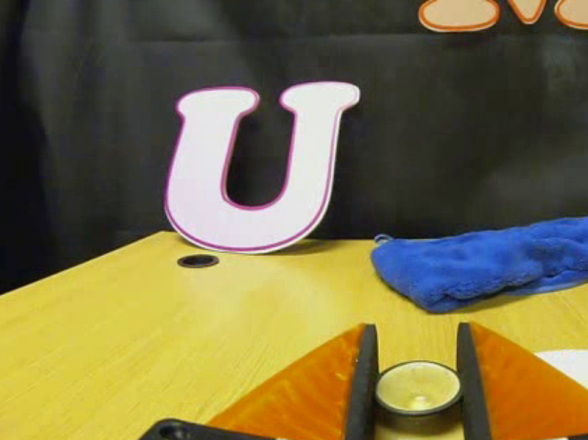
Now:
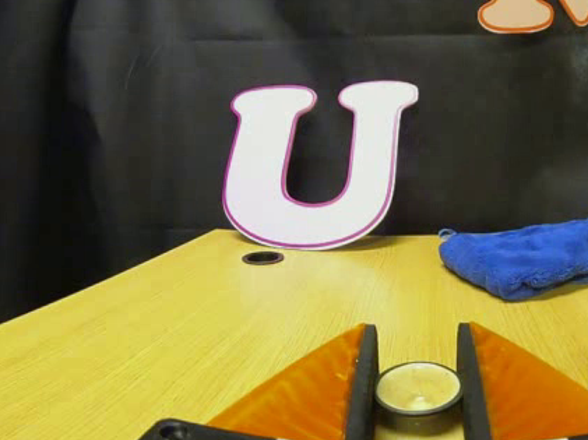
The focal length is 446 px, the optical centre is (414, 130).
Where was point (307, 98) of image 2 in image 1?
[250, 99]
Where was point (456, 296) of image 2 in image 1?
[383, 306]
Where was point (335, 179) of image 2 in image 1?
[275, 182]
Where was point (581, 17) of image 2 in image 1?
[529, 14]
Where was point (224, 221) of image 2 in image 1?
[165, 223]
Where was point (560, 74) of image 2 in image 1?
[508, 74]
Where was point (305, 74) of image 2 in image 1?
[248, 75]
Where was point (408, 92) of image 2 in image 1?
[349, 93]
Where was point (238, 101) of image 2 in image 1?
[182, 102]
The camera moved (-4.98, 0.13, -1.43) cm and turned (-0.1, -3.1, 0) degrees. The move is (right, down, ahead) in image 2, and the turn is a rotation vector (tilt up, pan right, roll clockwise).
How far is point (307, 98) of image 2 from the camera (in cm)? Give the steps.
Same point in image 1: (250, 99)
Lens distortion: too large to triangulate
Depth by eye ~ 64.6 cm
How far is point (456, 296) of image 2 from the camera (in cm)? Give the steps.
Same point in image 1: (383, 306)
Lens distortion: too large to triangulate
Depth by eye ~ 38.5 cm
